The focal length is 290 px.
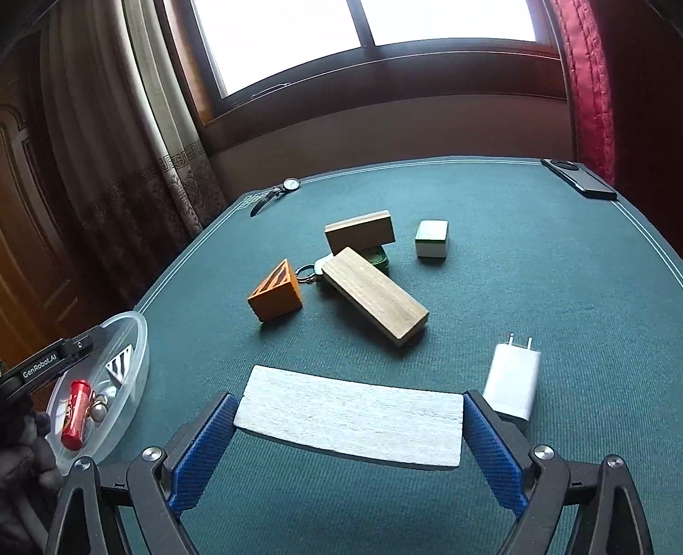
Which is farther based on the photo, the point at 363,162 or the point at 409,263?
the point at 363,162

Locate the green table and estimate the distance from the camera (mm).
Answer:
(557,274), 202 mm

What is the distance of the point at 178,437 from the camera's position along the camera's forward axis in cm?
7.1

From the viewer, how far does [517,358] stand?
134mm

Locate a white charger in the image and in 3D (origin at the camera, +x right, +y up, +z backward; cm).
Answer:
(511, 381), at (9.2, -5.3, -12.7)

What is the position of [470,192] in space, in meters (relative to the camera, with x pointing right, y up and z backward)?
(0.177, 0.123, -0.358)

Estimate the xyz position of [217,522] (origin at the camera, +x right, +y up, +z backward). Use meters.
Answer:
(-0.080, -0.148, -0.115)

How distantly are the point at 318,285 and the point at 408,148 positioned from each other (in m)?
0.55

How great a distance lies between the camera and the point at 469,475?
0.11m

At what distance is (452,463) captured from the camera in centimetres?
7.6

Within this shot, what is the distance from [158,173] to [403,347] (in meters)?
0.92

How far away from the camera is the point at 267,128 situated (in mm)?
726

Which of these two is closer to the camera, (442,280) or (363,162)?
(442,280)

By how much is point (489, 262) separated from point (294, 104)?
0.68m

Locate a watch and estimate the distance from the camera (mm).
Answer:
(273, 192), 520 mm

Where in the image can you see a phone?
(581, 178)

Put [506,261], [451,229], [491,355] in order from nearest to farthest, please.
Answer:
[491,355] < [506,261] < [451,229]

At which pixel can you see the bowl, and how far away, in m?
[136,357], 0.213 m

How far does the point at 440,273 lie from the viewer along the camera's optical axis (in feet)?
0.79

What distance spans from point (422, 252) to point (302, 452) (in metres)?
0.20

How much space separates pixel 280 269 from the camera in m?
0.26

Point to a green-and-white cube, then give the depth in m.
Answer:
(433, 237), 0.251 m

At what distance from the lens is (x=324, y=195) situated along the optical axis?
0.47 meters
